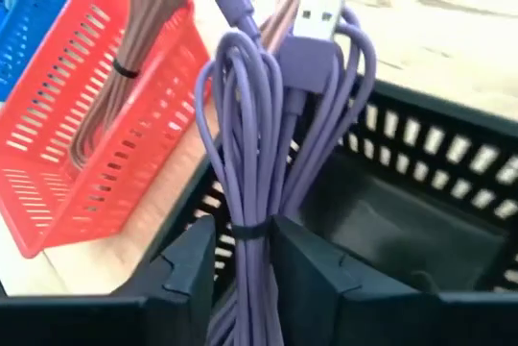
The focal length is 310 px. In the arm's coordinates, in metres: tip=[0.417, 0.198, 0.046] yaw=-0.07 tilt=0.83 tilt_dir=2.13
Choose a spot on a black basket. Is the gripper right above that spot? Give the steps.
Black basket: at (441, 193)
Where the gripper would land: (246, 226)
Error right in the picture: about 0.060 m
Error up in the picture: about 0.013 m
Picture right, in the arm's axes = (cos(yaw), sin(yaw)) = (cos(-0.07), sin(-0.07)) = (0.998, -0.070)
Picture up, in the arm's axes = (-sin(yaw), cos(yaw)) = (0.070, 0.998)
Move = error right * picture right + error up * picture up = 0.060 * (0.998, -0.070) + 0.013 * (0.070, 0.998) = (0.061, 0.009) m
Goal = tip + move = (0.417, 0.198) + (0.061, 0.009) = (0.478, 0.207) m
Distance to move = sqrt(0.061^2 + 0.009^2) = 0.062 m
Lined up (within 0.02 m)? 0.062 >= 0.02, so no
